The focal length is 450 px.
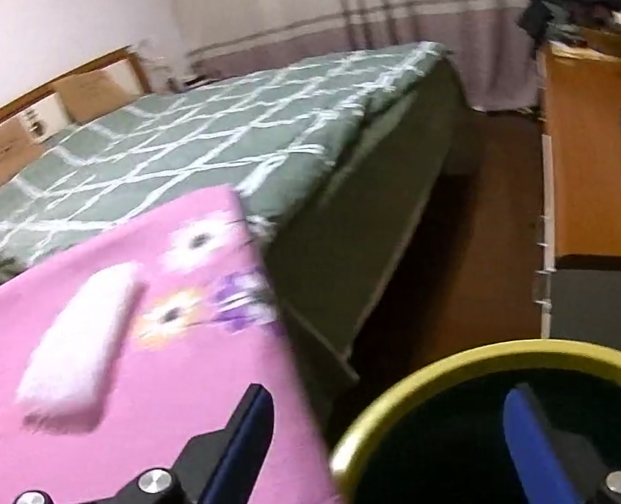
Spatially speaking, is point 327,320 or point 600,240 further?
point 327,320

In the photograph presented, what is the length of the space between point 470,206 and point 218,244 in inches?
67.08

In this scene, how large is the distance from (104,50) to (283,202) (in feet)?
8.897

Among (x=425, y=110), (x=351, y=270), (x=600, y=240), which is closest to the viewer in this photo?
(x=600, y=240)

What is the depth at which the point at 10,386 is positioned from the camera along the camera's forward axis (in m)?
0.306

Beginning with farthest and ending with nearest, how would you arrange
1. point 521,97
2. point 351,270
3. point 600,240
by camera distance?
point 521,97 > point 351,270 > point 600,240

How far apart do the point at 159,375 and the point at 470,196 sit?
75.02 inches

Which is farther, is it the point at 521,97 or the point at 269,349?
the point at 521,97

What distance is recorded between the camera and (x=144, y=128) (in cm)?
216.0

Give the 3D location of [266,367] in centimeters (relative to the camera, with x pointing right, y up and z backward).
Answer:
(-2.6, -6.5, -25.1)

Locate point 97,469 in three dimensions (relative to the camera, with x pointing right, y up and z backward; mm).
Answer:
(-128, -120, -217)

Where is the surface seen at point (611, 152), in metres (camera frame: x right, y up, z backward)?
(0.566, 0.204, -0.708)

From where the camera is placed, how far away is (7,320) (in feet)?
1.262

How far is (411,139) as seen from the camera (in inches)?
55.27

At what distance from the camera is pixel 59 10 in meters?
2.335

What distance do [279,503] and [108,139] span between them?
236.0 cm

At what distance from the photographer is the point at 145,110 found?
8.116 ft

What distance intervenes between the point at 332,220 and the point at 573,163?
1.661 feet

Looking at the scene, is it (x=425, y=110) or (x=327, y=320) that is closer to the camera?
(x=327, y=320)

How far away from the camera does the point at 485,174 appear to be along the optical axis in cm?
209.1

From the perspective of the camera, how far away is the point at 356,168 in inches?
41.95

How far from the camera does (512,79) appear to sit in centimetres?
249.7

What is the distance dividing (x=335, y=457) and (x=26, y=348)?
0.294 metres
